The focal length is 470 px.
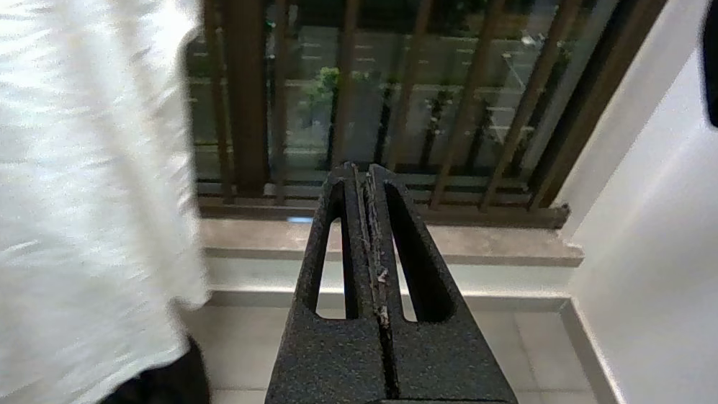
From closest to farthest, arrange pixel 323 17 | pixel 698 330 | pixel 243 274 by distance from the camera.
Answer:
pixel 323 17 < pixel 698 330 < pixel 243 274

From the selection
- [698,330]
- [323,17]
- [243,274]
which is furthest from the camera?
[243,274]

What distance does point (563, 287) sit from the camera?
4.291 feet

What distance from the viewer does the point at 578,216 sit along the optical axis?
114.3cm

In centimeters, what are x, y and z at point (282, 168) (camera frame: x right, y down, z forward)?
(-17.5, -7.8, 106.2)

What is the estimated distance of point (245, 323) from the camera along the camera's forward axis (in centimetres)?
123.8

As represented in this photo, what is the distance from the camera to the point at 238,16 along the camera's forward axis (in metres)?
0.802

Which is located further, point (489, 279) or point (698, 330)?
point (489, 279)

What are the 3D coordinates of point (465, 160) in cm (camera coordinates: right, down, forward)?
(24.8, -9.7, 111.3)

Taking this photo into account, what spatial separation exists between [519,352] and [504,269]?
232 millimetres

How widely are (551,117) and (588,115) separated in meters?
0.080

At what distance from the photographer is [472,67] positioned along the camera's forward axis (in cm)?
91.0

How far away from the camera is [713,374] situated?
91.3 centimetres

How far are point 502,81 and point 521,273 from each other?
0.528m

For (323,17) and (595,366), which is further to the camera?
(595,366)

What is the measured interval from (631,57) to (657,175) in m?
0.257

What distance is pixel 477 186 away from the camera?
45.97 inches

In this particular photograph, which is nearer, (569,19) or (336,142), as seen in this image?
(569,19)

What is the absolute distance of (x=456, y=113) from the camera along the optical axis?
39.36 inches

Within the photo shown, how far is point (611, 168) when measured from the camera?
1030 mm

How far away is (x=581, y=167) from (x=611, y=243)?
207 millimetres

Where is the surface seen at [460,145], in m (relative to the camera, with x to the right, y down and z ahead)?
(0.227, -0.127, 1.069)

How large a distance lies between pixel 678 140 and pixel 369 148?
609mm
